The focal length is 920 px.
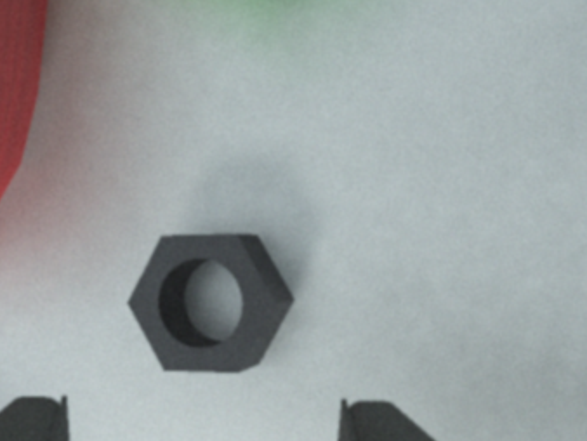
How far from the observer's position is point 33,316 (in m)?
0.194

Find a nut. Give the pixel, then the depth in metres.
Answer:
(171, 313), 0.177 metres

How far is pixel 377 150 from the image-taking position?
0.576 feet

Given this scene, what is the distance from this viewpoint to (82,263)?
0.627ft

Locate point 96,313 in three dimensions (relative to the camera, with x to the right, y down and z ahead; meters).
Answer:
(-0.041, 0.019, 0.190)

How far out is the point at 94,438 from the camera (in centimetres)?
18.9

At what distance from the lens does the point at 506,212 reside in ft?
0.556

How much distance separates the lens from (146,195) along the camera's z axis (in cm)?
18.8

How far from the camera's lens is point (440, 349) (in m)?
0.172

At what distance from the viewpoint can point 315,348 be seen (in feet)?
0.583

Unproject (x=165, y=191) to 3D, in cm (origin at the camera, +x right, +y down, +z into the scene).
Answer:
(-2.6, -0.6, 18.7)
